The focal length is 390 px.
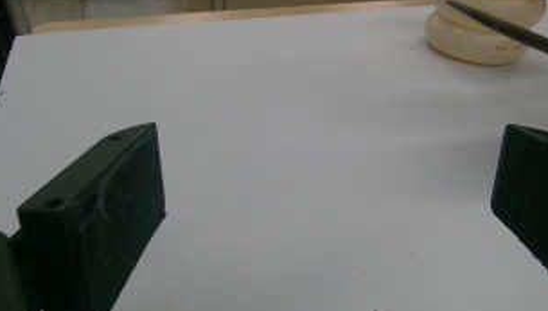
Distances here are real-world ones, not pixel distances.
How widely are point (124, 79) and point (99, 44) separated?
0.292ft

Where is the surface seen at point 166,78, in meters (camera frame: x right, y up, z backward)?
(-0.087, 0.063, -0.316)

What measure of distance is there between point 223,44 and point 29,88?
0.171 m

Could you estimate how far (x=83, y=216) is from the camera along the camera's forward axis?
0.226 ft

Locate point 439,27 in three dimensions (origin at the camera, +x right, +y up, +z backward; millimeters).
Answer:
(165, 127, -377)

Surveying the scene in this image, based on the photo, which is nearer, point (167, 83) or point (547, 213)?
point (547, 213)

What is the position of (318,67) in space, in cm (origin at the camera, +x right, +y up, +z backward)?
(4.1, 8.0, -34.9)

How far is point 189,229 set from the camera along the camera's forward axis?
7.44 inches

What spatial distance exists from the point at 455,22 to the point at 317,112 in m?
0.189

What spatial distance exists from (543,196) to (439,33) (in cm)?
33.7

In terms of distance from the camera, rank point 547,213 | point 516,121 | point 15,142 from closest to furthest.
point 547,213 < point 15,142 < point 516,121

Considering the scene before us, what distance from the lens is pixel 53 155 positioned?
0.230 meters

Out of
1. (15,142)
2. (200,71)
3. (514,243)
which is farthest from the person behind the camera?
(200,71)

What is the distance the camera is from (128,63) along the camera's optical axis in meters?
0.336

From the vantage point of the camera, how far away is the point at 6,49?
4.071 ft

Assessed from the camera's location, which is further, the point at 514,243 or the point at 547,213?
the point at 514,243

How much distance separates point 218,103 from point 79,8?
283.6 centimetres

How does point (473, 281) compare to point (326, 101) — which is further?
point (326, 101)

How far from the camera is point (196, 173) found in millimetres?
222

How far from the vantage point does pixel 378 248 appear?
0.604 ft

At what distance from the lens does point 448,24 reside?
0.369m

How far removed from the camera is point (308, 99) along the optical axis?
0.300m

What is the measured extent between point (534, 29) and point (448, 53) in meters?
0.211
